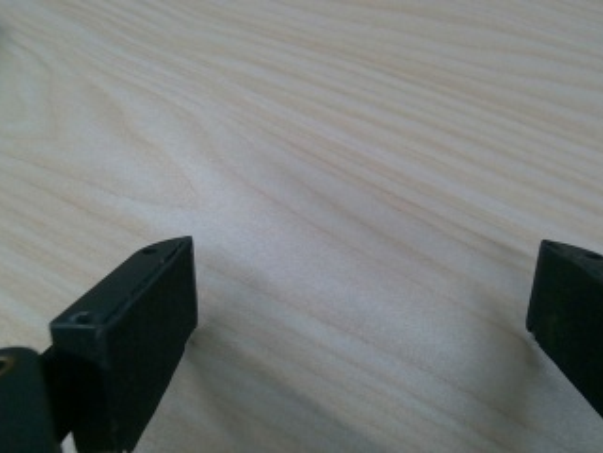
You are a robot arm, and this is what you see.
Question: What's the range from the camera to point column 281, row 229? Tell me briefly.
Answer: 118 mm or so.

Question: Need the farther of point column 586, row 272 and point column 181, row 82 from the camera. Tell me briefly.
Answer: Looks like point column 181, row 82.

Question: Which one is closer to the lens, point column 411, row 431 or point column 29, row 121, in this image? Answer in a sentence.
Answer: It looks like point column 411, row 431 is nearer.

